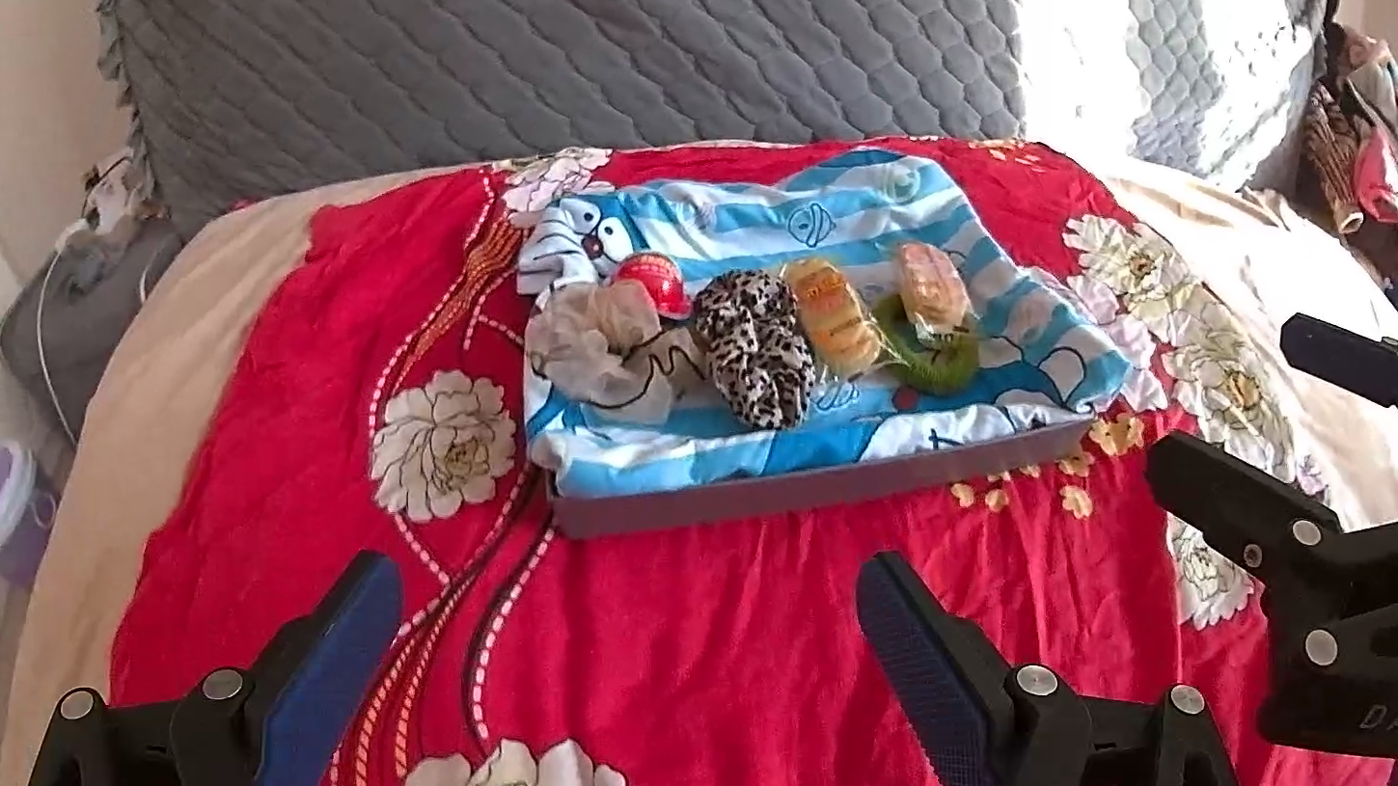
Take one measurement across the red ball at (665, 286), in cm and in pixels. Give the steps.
Physical size: about 4.6 cm
Endpoints: (622, 260), (689, 301)
Size in pixels = sqrt((689 - 622)^2 + (301 - 260)^2) = 79 px
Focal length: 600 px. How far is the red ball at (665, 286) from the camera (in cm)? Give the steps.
Depth = focal length * physical size / size in pixels = 600 * 4.6 / 79 = 34.9 cm
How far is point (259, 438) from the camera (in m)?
0.319
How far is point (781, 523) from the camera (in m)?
0.292
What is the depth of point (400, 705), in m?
0.228
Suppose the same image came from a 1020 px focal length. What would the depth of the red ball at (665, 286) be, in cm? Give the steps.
Depth = focal length * physical size / size in pixels = 1020 * 4.6 / 79 = 59.4 cm
